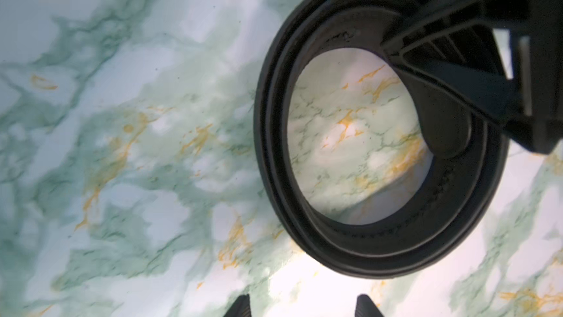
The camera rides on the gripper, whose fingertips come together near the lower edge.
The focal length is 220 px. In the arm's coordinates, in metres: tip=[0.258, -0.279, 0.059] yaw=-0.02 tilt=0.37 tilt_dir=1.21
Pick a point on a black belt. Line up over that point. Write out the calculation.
Black belt: at (396, 245)
Where the gripper would land: (288, 256)
Error right in the picture ≈ 0.062 m
Error up in the picture ≈ 0.012 m
Picture right, in the arm's axes = (cos(yaw), sin(yaw)) = (cos(-0.02), sin(-0.02)) = (1.000, -0.020)
Picture up, in the arm's axes = (-sin(yaw), cos(yaw)) = (0.020, 1.000)
Move = error right × picture right + error up × picture up = 0.062 × (1.000, -0.020) + 0.012 × (0.020, 1.000) = (0.062, 0.011) m
Target = tip + move = (0.258, -0.279) + (0.062, 0.011) = (0.320, -0.268) m
Length of the move = √(0.062² + 0.011²) = 0.063 m
Lined up to begin with (within 0.02 m)? 0.063 ≥ 0.02, so no
